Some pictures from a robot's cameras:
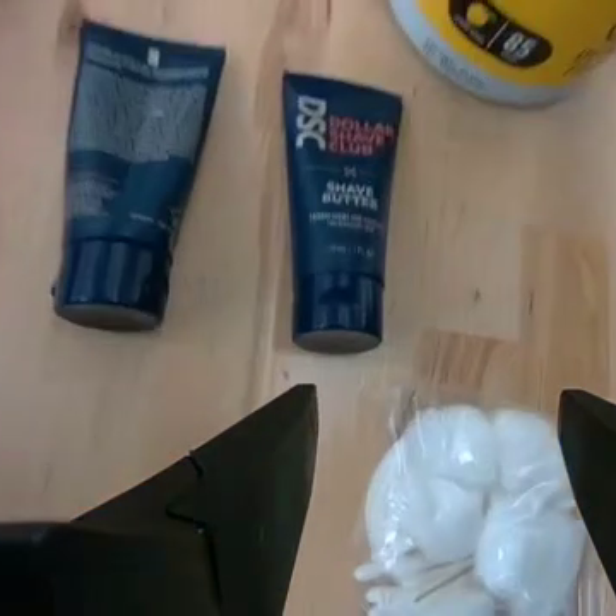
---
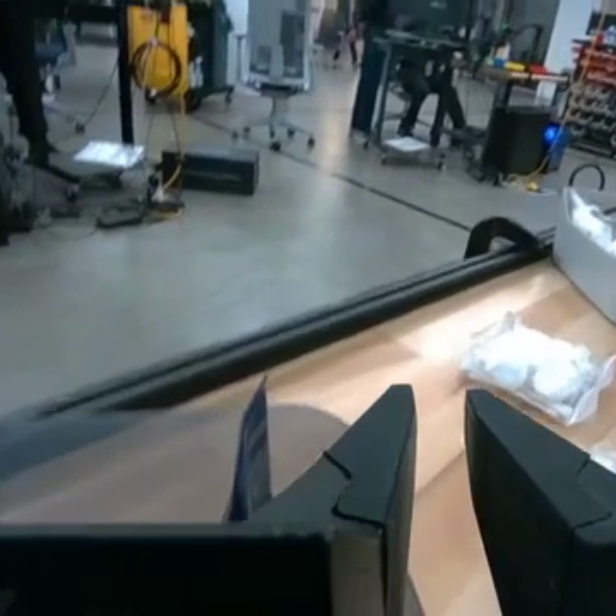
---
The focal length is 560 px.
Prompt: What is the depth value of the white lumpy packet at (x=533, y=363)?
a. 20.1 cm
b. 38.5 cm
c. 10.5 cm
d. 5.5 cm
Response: b

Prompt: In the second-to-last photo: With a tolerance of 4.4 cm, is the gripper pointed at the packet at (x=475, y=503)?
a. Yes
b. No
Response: b

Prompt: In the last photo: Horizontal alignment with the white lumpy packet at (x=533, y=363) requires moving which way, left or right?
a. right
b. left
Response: a

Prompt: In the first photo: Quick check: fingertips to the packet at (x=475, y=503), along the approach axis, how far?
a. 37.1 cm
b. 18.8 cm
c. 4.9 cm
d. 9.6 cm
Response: c

